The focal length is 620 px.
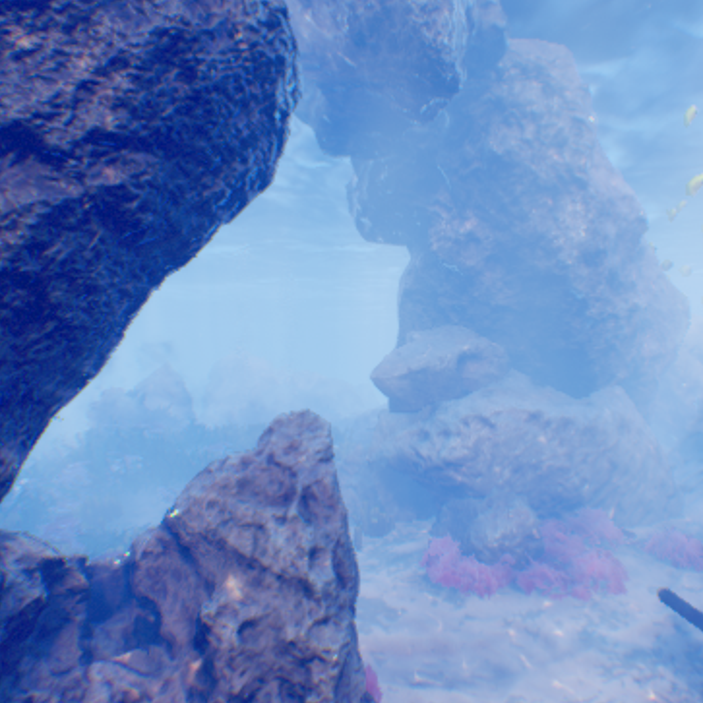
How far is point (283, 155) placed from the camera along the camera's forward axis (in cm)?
2481

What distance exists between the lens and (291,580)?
6.15 m

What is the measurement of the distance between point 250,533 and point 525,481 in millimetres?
9977

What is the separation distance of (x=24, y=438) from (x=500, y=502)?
34.0 feet

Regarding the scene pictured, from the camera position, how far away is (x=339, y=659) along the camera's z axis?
19.8ft

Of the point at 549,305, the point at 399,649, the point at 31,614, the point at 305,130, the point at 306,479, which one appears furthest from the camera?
the point at 305,130

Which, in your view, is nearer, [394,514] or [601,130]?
[394,514]

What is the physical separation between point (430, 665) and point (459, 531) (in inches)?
180

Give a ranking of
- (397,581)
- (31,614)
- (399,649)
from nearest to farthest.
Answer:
(31,614) < (399,649) < (397,581)

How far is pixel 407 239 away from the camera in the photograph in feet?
61.6

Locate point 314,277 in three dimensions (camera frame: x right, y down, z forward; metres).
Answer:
(-2.93, -6.70, 55.78)

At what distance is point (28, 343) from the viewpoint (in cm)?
531

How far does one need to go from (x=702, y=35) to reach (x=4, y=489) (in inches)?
687

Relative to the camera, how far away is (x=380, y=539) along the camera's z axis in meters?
15.4

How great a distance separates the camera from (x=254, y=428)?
74.3ft

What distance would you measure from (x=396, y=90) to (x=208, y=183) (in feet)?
23.6

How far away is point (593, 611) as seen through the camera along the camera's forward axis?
38.4ft

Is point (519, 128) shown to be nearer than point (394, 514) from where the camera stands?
Yes

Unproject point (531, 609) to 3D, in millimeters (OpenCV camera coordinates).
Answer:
(3493, 4873, 11768)

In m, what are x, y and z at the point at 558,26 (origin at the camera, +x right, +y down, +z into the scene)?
(5.22, -8.17, 14.52)

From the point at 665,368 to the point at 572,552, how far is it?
1224 centimetres

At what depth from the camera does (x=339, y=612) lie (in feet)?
20.3

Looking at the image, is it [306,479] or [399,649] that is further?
[399,649]
